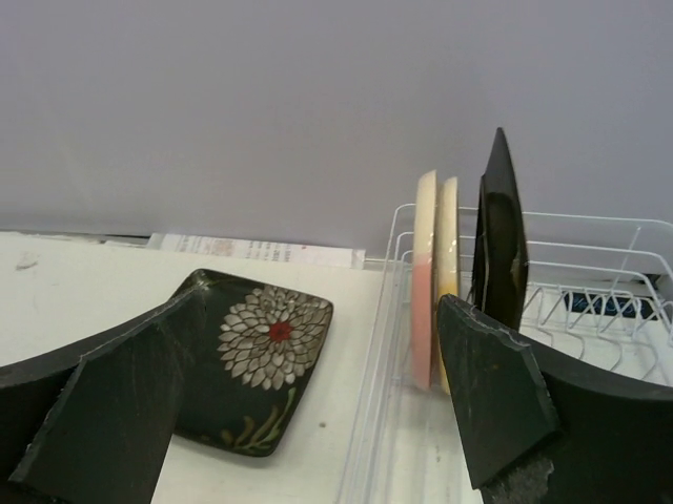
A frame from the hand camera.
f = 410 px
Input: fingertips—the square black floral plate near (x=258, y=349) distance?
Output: 32.9 cm
